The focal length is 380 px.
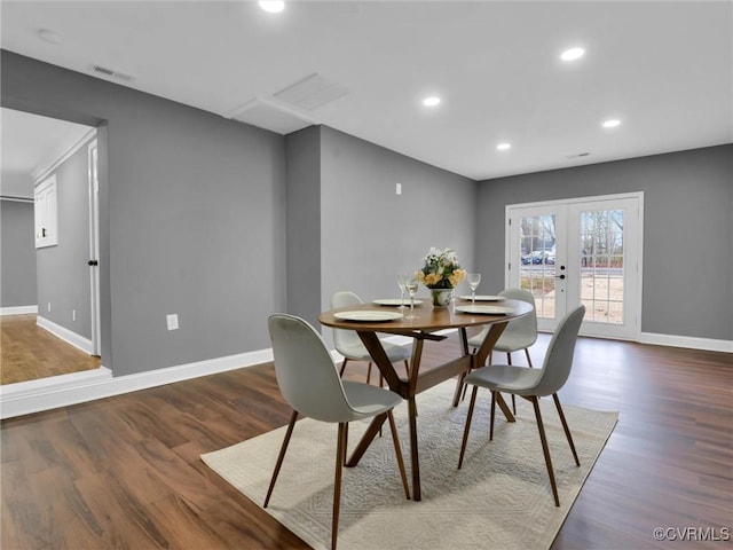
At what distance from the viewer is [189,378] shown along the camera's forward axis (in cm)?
346

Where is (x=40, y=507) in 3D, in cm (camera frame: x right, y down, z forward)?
(-141, 101, 165)

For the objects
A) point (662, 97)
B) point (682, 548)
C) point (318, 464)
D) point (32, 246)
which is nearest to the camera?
point (682, 548)

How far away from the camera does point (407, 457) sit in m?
2.07

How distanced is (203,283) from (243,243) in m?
0.58

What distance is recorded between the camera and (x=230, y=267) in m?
3.84

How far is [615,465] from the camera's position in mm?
1979

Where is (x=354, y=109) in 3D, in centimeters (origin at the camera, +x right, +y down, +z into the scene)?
(-11, -154, 353)

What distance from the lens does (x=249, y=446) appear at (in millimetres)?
2174

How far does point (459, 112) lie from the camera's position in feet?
11.9

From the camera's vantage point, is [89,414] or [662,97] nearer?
[89,414]

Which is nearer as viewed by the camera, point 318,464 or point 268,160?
point 318,464

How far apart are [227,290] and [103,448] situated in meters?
1.85

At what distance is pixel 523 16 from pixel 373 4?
2.85 feet

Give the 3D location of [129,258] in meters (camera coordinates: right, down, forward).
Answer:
(-1.97, -0.14, 3.17)

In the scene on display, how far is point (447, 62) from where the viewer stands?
2684 mm

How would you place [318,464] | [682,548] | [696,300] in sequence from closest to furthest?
[682,548]
[318,464]
[696,300]

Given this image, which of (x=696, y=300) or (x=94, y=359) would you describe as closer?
(x=94, y=359)

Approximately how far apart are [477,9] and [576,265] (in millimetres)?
4526

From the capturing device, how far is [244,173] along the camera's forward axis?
394 cm

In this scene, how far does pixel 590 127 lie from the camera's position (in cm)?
401

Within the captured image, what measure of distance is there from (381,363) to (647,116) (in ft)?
12.3

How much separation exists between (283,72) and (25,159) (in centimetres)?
468
